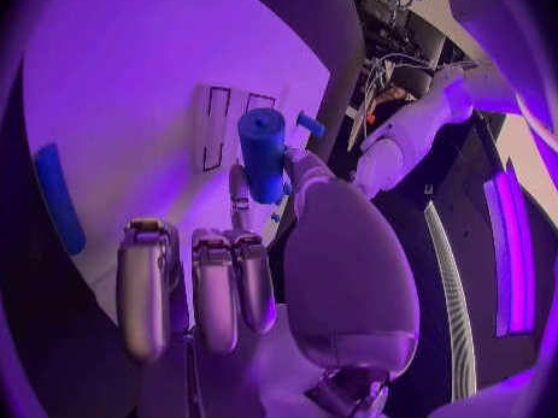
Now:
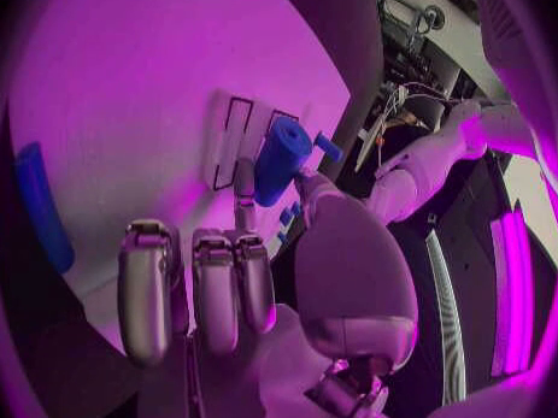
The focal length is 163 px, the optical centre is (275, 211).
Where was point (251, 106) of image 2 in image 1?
[229, 93]
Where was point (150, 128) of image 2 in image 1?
[144, 122]
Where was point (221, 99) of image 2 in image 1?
[202, 90]
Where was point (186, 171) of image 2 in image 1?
[177, 158]
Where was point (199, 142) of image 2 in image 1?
[187, 131]
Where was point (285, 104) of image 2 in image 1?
[262, 88]
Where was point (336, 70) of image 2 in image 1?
[312, 51]
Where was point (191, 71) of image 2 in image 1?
[174, 70]
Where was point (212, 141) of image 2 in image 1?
[198, 128]
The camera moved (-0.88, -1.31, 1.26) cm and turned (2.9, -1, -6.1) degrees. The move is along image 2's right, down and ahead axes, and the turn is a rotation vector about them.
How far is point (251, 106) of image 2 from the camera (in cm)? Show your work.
Same point in image 1: (229, 93)
Lens distortion: too large to triangulate
Depth by eye: about 9.6 cm
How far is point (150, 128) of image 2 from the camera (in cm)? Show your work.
Same point in image 1: (144, 122)
Lens distortion: too large to triangulate
Depth by eye: about 6.5 cm
